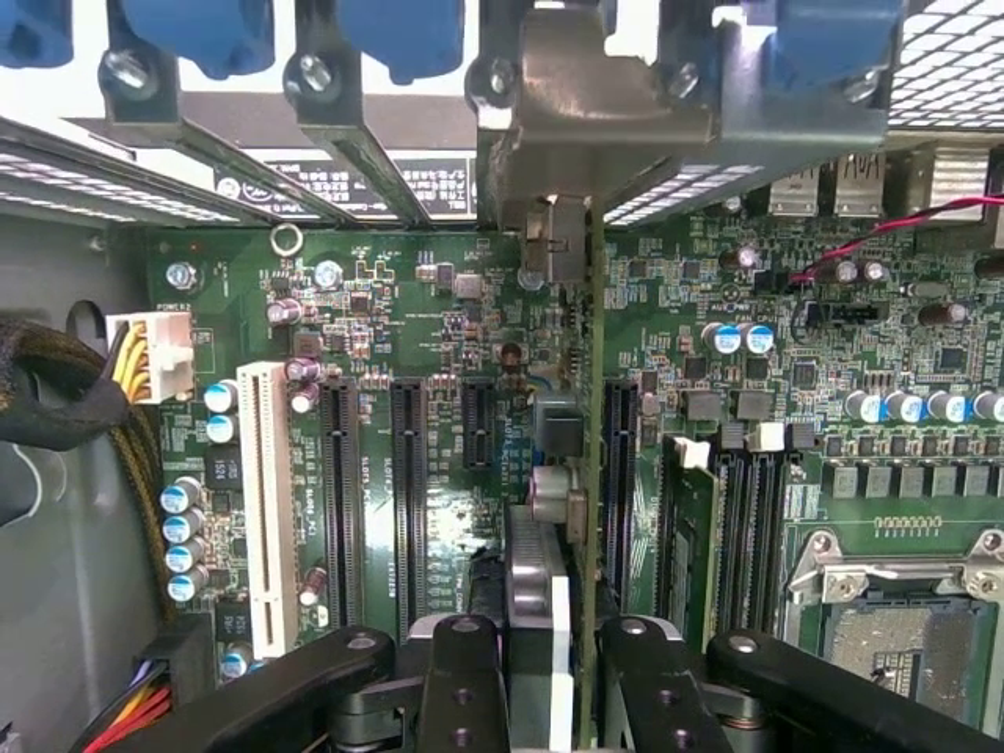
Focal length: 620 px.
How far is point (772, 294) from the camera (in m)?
0.177
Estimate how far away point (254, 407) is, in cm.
16.8
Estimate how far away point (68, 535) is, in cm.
15.2
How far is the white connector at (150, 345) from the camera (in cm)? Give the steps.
Real span ≈ 2.3 cm
Edge pixels: (149, 313), (154, 404)
Span in the image = sqrt((154 - 149)^2 + (404 - 313)^2) = 91 px
Distance = focal length * real span / span in the image = 620 * 2.3 / 91 = 15.7 cm
